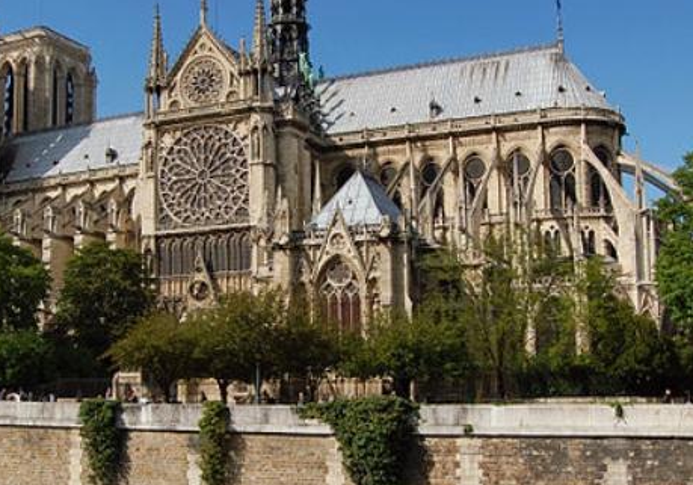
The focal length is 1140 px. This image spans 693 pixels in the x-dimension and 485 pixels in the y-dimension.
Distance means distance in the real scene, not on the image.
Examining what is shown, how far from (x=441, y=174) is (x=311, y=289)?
15483 mm

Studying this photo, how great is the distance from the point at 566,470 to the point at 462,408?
276 cm

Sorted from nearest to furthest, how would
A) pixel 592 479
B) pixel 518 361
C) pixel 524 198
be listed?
pixel 592 479
pixel 518 361
pixel 524 198

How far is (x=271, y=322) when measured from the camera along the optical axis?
1539 inches

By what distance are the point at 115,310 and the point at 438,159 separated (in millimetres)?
19559

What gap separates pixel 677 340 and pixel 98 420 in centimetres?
2278

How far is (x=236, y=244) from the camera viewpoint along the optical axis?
2250 inches

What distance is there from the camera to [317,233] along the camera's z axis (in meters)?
47.5

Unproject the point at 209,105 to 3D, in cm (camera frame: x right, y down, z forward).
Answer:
(-718, -717, 5932)

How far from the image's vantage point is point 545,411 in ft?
84.0

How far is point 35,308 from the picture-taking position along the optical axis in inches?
1989

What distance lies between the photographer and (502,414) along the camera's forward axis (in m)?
25.9

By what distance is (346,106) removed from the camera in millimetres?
66913

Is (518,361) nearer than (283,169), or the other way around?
(518,361)

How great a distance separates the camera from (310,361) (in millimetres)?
39043

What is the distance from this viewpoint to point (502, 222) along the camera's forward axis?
55.2m

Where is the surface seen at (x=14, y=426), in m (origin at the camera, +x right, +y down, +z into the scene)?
(-9.44, 5.23, 32.11)

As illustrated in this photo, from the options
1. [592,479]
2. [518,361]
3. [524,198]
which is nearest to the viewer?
[592,479]

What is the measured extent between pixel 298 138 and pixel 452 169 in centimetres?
840

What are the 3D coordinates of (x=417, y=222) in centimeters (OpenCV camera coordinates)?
(332, -92, 5358)

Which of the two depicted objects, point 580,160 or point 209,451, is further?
point 580,160

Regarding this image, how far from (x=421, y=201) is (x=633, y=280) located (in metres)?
12.0

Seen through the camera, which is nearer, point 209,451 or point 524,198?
point 209,451
